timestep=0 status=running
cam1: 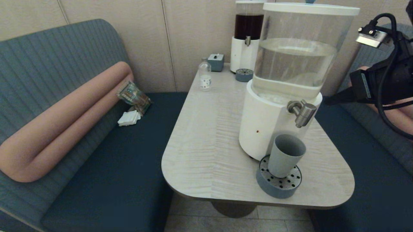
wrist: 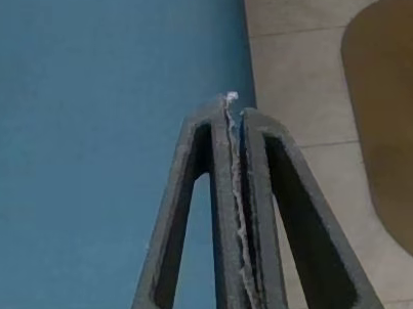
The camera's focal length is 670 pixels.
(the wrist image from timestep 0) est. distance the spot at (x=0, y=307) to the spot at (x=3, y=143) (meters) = 0.210
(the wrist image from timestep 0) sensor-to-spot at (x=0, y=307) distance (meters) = 0.606
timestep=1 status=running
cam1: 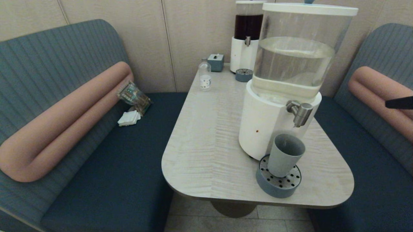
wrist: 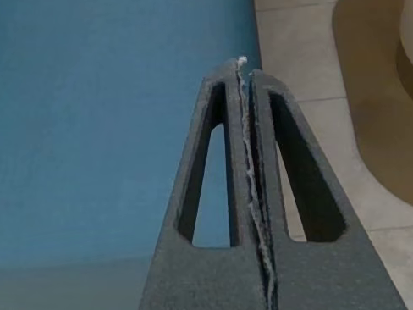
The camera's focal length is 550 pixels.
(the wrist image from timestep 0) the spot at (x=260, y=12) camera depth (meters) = 1.526
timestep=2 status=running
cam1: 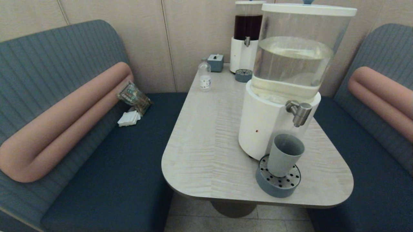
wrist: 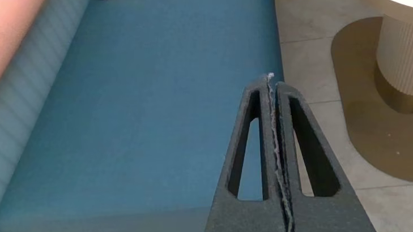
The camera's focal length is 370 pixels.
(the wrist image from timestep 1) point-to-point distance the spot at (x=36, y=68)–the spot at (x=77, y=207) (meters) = 0.256
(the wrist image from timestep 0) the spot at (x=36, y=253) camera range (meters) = 0.640
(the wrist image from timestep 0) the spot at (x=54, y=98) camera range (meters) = 0.779
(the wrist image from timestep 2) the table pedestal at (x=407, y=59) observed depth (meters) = 0.999
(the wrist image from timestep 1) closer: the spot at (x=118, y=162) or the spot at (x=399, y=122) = spot at (x=118, y=162)
